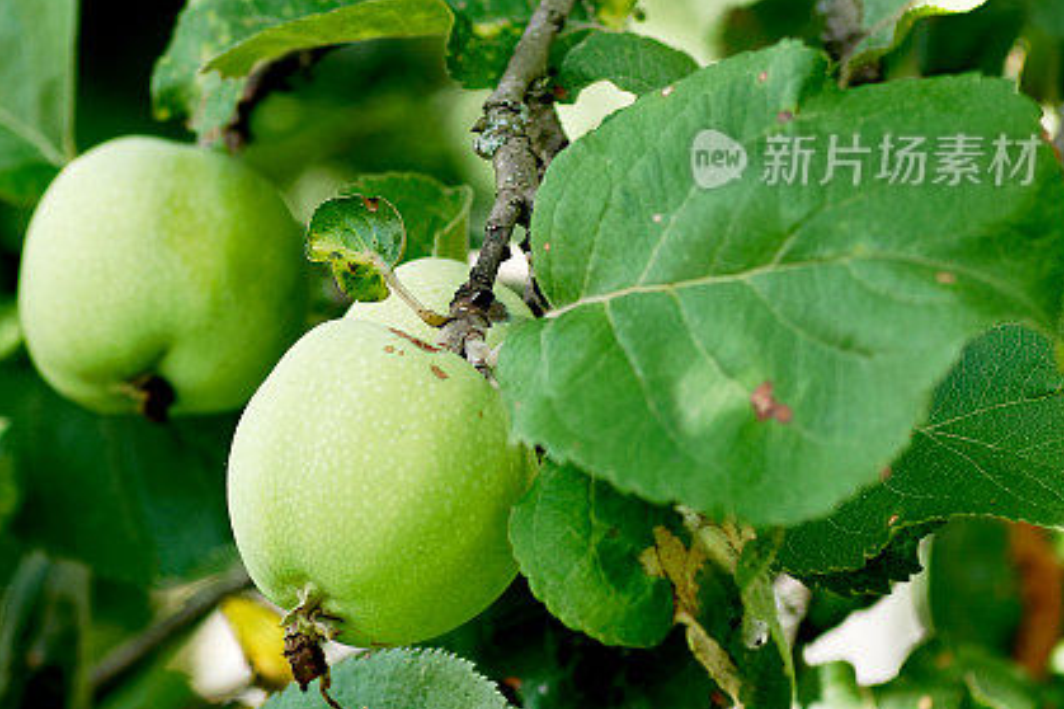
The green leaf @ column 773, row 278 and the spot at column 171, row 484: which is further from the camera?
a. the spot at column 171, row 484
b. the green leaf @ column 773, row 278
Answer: a.
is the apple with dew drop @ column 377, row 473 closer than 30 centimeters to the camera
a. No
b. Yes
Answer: a.
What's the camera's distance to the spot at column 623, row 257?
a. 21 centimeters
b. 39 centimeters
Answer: b.
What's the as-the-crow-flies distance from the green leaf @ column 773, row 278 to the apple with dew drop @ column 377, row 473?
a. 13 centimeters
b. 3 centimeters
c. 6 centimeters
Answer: c.
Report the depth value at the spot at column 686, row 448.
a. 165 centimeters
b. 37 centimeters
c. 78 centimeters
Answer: b.
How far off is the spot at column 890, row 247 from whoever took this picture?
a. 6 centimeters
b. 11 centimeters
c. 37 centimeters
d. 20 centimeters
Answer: c.
